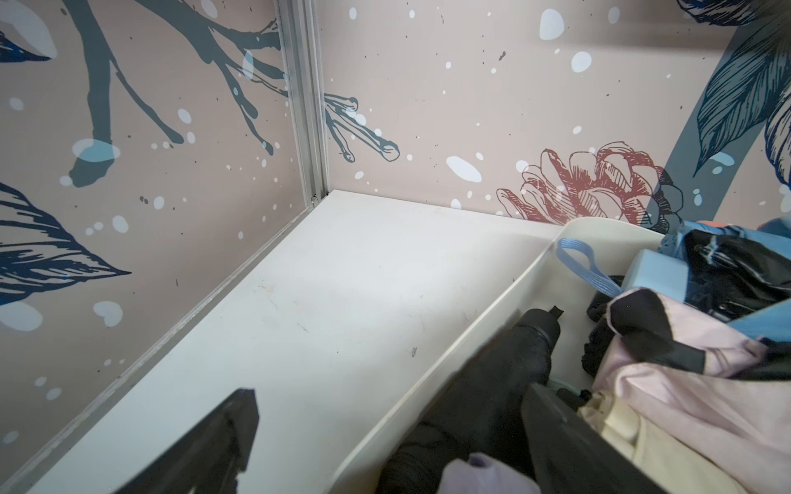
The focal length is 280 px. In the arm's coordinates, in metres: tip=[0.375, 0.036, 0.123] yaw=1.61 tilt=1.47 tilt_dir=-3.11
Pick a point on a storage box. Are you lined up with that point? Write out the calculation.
Storage box: at (484, 337)
Going straight down, the gripper lands at: (387, 472)
Gap right in the image ≈ 0.063 m
Gap up in the image ≈ 0.069 m
Image right, in the arm's axes = (cos(yaw), sin(yaw)) = (cos(1.61), sin(1.61)) = (-0.039, 0.999)
Image up, in the arm's axes = (-sin(yaw), cos(yaw)) = (-0.999, -0.039)
Move = gap right · image right + gap up · image up = 0.063 · (-0.039, 0.999) + 0.069 · (-0.999, -0.039) = (-0.071, 0.060) m
Goal = tip + move = (0.375, 0.036) + (-0.071, 0.060) = (0.304, 0.096) m
Distance to move = √((-0.071)² + 0.060²) = 0.093 m
Lined up (within 0.02 m)? 0.093 ≥ 0.02, so no
